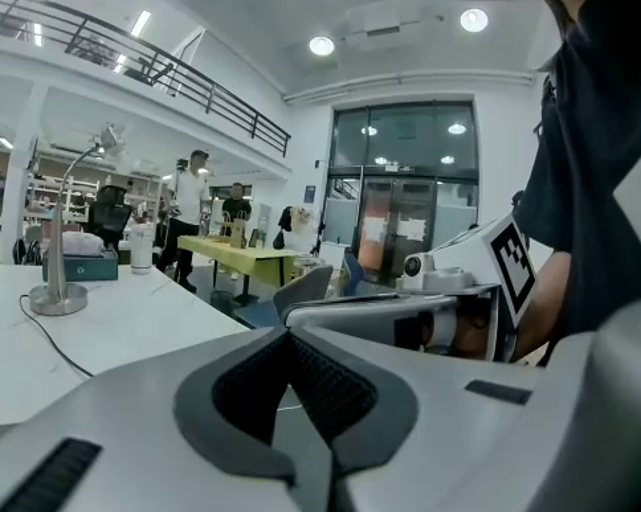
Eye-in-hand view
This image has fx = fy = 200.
From the lens, the white cup located at (141, 249) is about 1.8 ft away.
The point at (133, 77) is at a depth of 4.7 ft.
The distance from the camera to the yellow-green table located at (228, 249) comes out to 5.2 ft.
